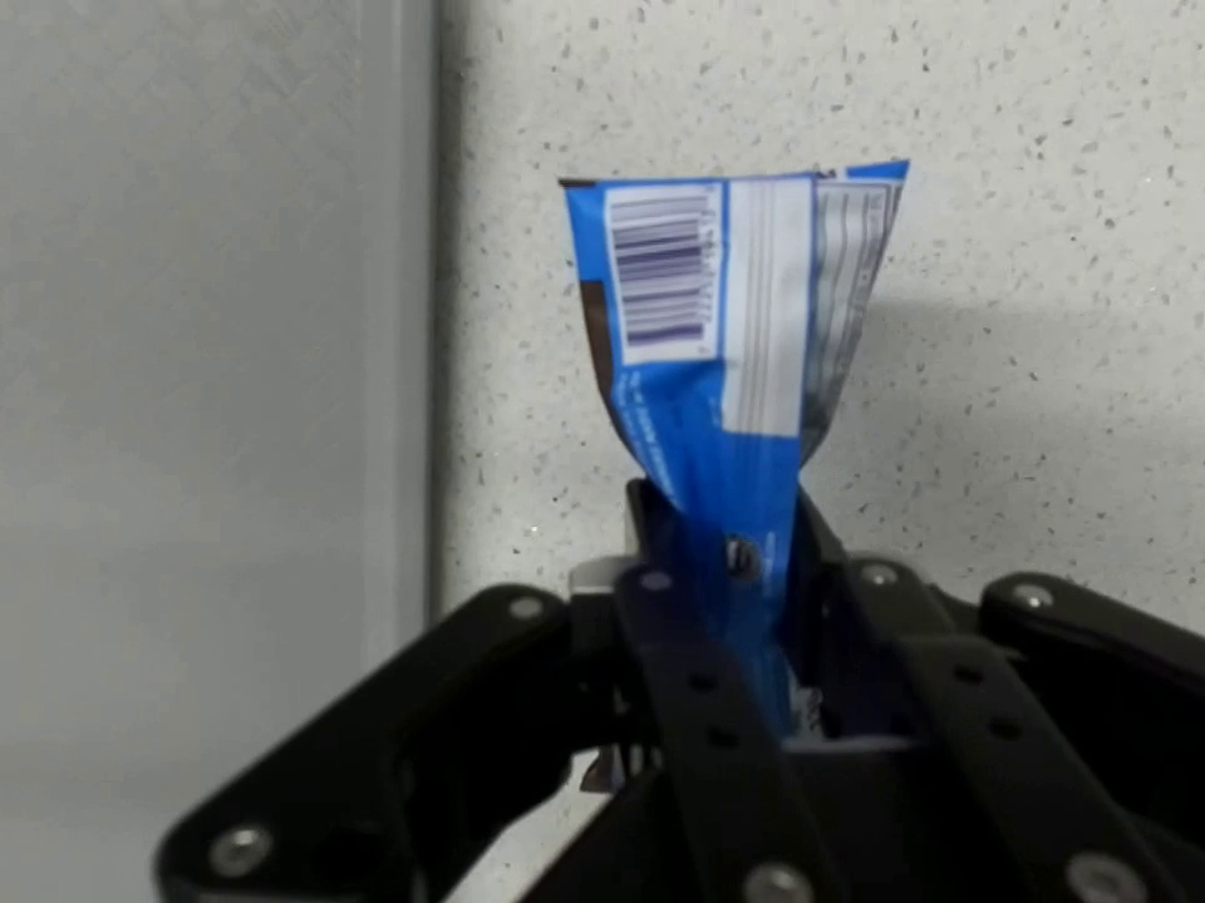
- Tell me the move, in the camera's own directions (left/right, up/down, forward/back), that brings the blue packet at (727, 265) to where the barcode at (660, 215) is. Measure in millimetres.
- left by 10 millimeters, up by 8 millimeters, forward by 1 millimeter
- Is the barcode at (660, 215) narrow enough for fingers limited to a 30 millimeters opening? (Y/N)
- Y
